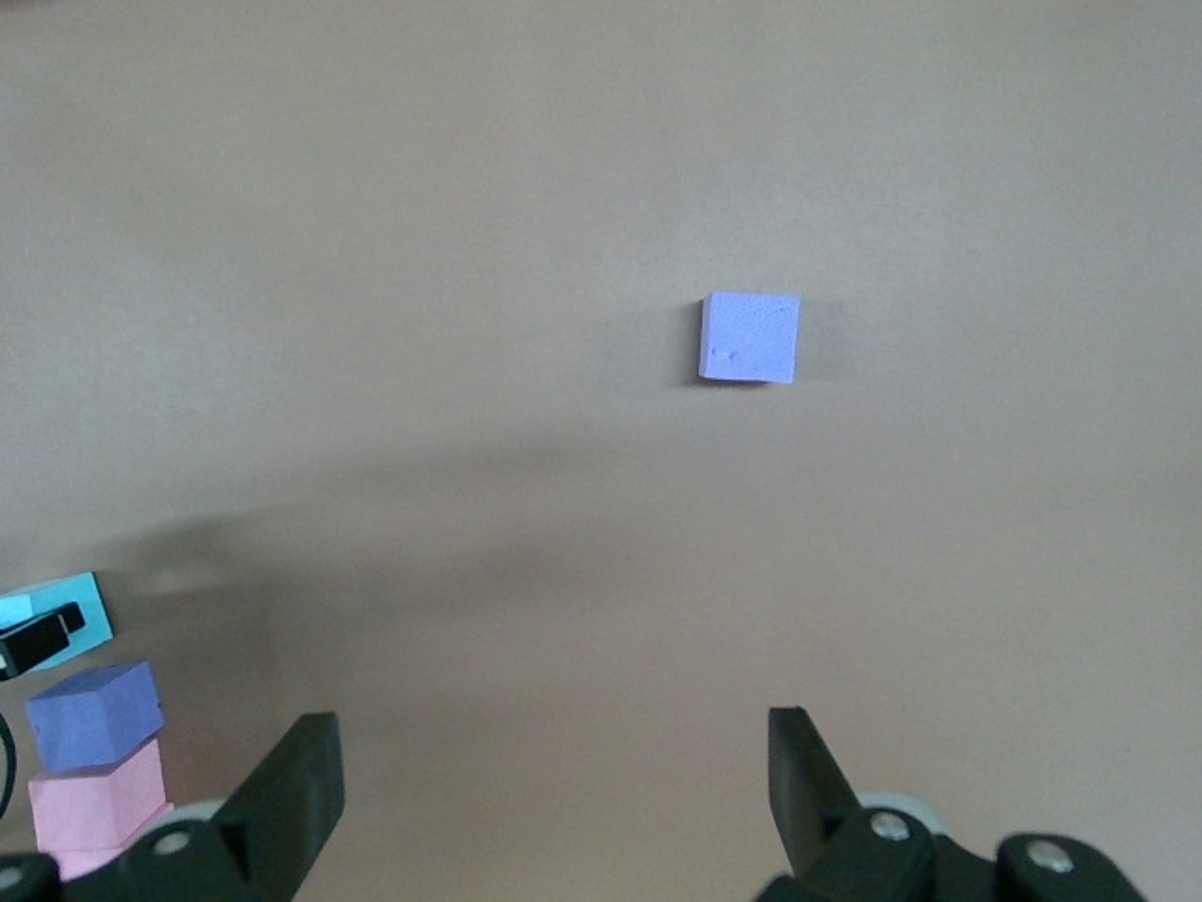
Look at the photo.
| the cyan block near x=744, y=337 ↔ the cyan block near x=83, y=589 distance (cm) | 54.5 |
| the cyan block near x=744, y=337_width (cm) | 6.4 |
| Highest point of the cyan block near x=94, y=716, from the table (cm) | 7.3 |
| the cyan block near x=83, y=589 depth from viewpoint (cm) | 56.8 |
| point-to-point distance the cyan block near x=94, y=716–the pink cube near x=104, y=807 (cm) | 6.9 |
